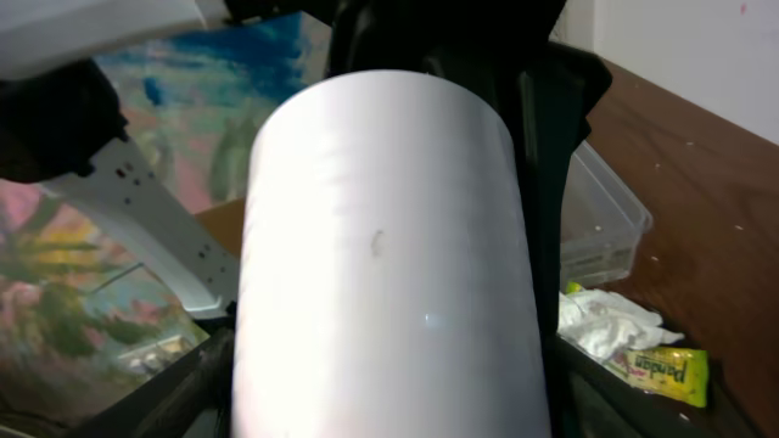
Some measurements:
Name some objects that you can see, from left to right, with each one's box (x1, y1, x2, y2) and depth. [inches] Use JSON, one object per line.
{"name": "colorful painting", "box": [0, 15, 330, 437], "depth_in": 47.6}
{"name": "crumpled white tissue", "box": [557, 290, 684, 361], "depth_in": 16.0}
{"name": "yellow snack packet", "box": [605, 347, 708, 408], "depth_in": 14.9}

